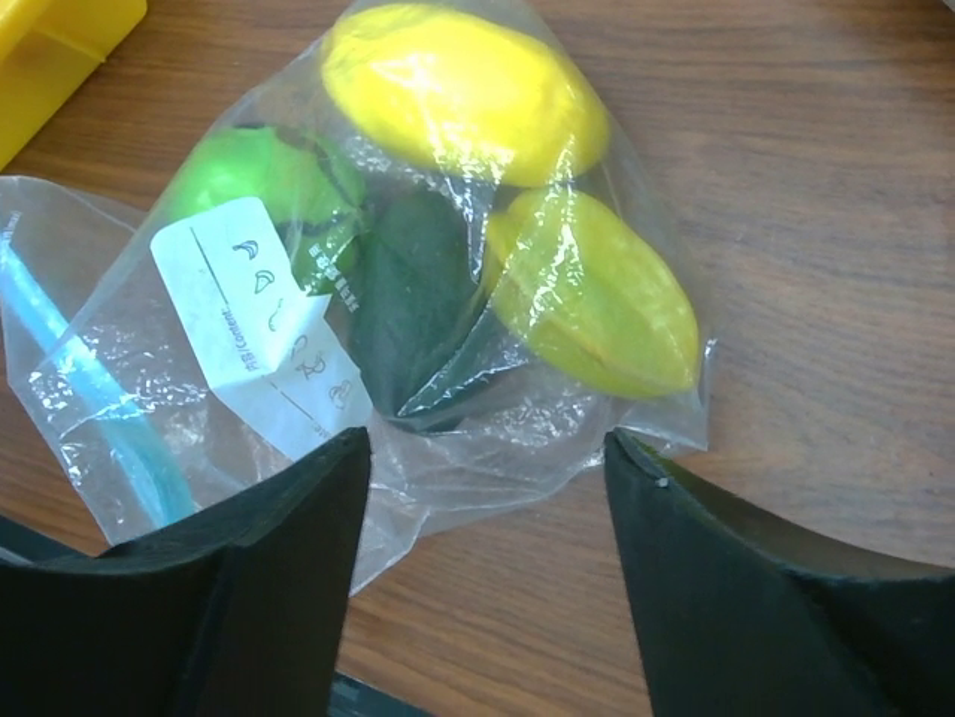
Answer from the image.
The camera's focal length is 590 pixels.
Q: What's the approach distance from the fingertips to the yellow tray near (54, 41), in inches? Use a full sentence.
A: To be level with the yellow tray near (54, 41), the gripper must still advance 9.3 inches.
